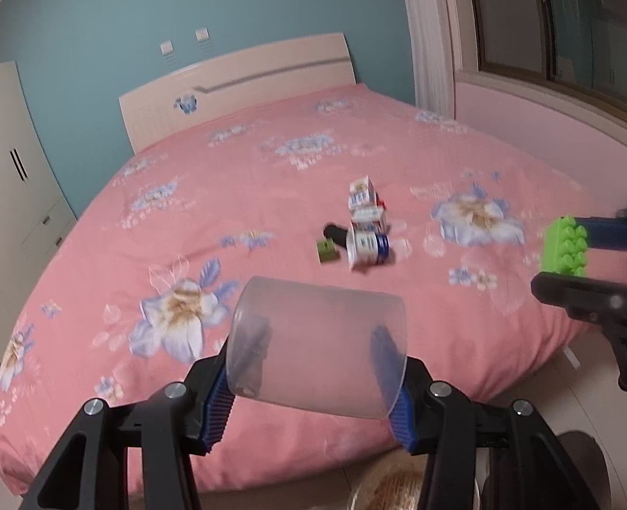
Comparing point (x=161, y=84) with point (x=424, y=267), the nearer to the camera is point (x=424, y=267).
For point (x=317, y=88) versus point (x=309, y=196), closer to the camera is point (x=309, y=196).
From the viewpoint of this photo, point (x=271, y=135) is 1.25 metres away.
From the viewpoint of this photo, point (x=133, y=112) is 1.69 metres away.
The range from the camera to point (x=456, y=161) is 0.73 metres.
